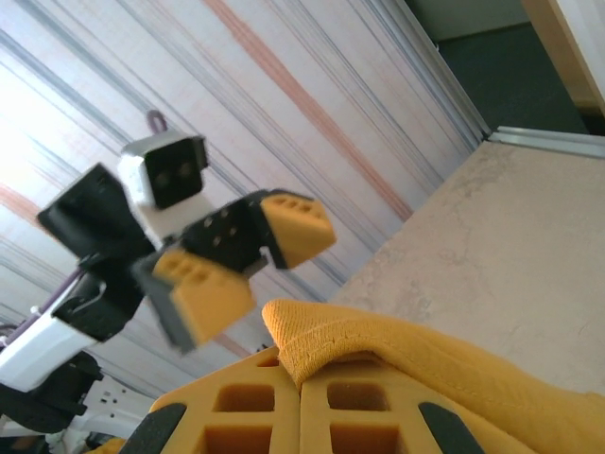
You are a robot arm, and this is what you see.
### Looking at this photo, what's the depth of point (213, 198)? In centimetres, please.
~78.2 centimetres

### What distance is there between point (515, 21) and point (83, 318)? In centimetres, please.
~333.2 centimetres

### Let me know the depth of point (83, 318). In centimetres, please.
~33.9 centimetres

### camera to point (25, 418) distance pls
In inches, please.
~17.8 inches

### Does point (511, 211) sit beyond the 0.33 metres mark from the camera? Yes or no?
yes

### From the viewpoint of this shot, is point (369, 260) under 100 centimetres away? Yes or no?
yes

